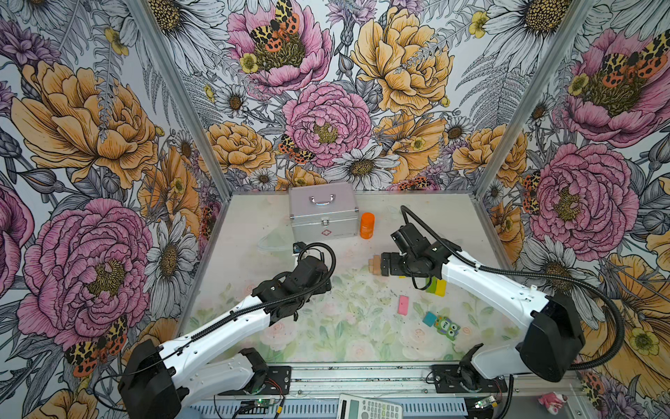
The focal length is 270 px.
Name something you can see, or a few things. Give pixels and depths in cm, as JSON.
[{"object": "silver aluminium case", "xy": [326, 211], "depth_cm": 96.4}, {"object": "orange cylinder bottle", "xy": [367, 220], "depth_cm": 102.4}, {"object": "teal cube block", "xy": [429, 318], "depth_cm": 86.9}, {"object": "pink rectangular block", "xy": [403, 302], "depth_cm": 90.5}]
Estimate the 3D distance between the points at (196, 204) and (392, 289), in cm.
81.3
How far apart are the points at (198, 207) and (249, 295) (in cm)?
66.0
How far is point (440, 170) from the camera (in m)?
1.193
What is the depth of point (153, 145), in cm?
79.2
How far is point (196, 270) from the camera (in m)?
1.036
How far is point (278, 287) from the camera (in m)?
0.574
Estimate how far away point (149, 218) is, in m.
0.776
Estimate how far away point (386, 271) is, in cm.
76.8
